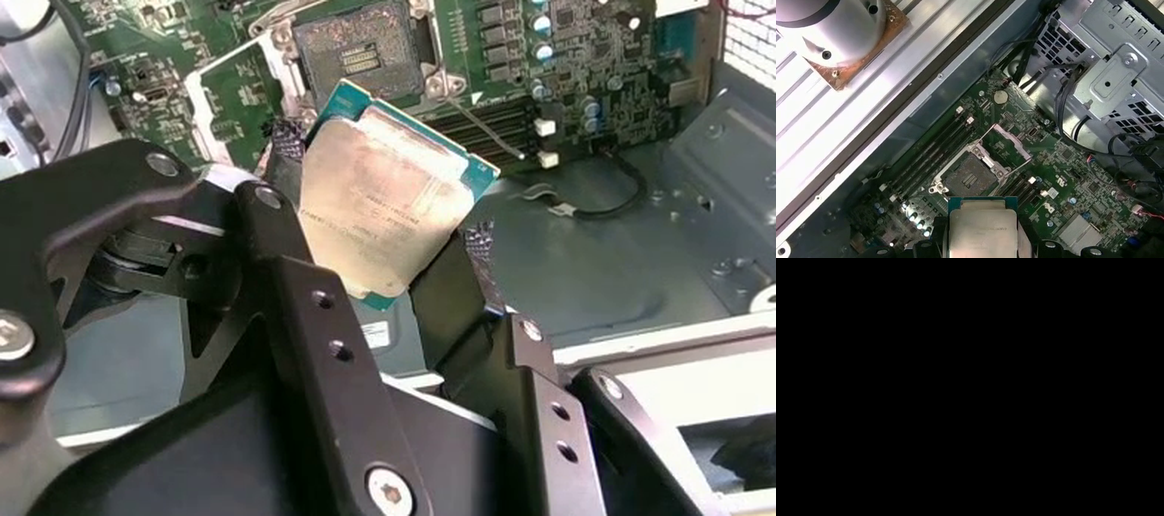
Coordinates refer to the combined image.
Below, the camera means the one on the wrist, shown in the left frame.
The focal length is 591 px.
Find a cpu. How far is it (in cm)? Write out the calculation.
Pixel: (390, 192)
Edge pixels: (303, 158), (445, 243)
Span in pixels = sqrt((445 - 303)^2 + (243 - 158)^2) = 165 px
Real span: about 4.1 cm
Distance from the camera = focal length * real span / span in pixels = 591 * 4.1 / 165 = 14.7 cm
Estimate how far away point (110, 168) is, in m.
0.096
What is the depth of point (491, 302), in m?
0.121
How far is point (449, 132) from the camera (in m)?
0.330
